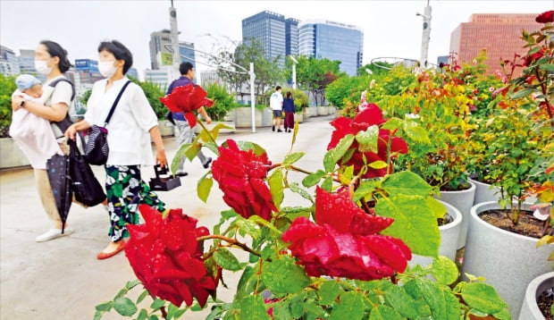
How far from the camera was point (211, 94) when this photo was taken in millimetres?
9680

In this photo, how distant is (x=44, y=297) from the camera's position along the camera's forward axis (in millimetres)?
1871

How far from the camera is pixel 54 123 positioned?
7.57ft

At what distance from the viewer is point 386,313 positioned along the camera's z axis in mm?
430

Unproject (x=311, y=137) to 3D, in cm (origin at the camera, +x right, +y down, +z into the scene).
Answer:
(94, -62, 870)

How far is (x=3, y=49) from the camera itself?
731 cm

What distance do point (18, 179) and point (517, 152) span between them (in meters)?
5.78

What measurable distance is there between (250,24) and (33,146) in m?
52.4

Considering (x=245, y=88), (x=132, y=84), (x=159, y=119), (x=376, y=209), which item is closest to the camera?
(x=376, y=209)

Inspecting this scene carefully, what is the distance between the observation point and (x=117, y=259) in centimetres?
223

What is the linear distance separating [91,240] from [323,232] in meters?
2.81

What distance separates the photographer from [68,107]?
2295 millimetres

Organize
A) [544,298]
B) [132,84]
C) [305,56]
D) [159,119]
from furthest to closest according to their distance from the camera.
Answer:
[305,56] → [159,119] → [132,84] → [544,298]

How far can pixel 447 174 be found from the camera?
2.20 meters

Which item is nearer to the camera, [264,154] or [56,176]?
[264,154]

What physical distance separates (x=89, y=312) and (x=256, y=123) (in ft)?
35.8

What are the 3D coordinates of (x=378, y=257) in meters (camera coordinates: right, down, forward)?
(0.09, 0.09, 0.29)

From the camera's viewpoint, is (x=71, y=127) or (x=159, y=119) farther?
(x=159, y=119)

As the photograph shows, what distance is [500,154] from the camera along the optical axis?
1.85 meters

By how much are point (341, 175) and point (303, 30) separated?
211 ft

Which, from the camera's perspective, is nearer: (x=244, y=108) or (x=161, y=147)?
(x=161, y=147)

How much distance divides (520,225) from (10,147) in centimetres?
665

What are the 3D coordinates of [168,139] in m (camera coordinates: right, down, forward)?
(-2.88, -0.53, 8.47)
